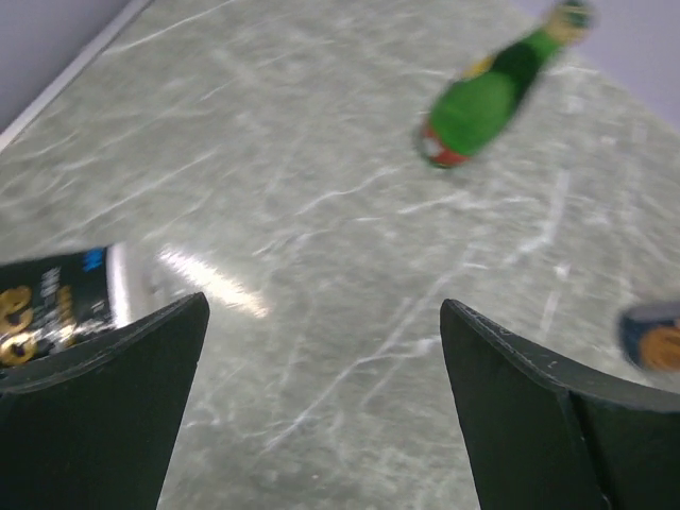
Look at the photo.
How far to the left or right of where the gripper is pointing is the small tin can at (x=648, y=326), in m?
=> 0.320 m right or so.
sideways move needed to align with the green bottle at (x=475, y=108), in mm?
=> Just about 120 mm right.
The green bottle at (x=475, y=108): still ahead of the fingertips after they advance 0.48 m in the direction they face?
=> no
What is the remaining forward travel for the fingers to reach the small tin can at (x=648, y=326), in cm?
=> Still 13.6 cm.
